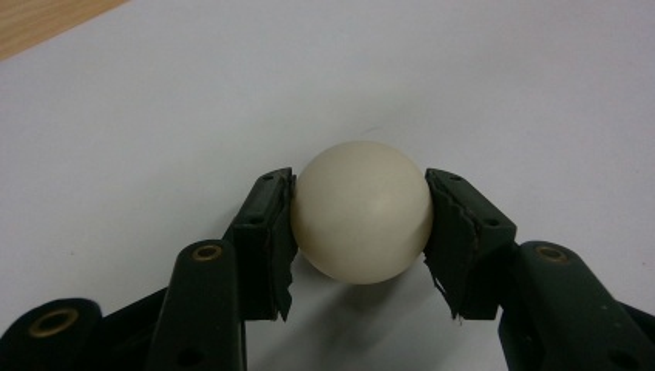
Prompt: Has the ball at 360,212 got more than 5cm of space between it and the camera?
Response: Yes

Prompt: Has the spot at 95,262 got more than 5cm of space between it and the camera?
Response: Yes

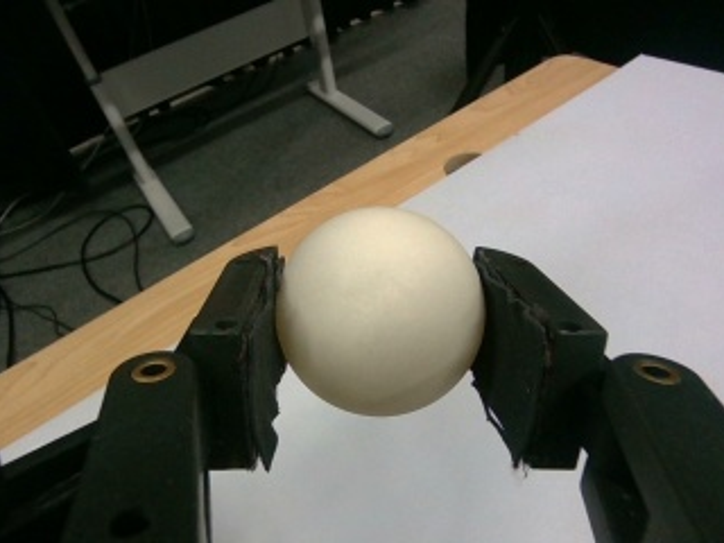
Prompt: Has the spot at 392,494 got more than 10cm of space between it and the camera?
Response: Yes

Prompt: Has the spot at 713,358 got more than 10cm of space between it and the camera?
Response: Yes

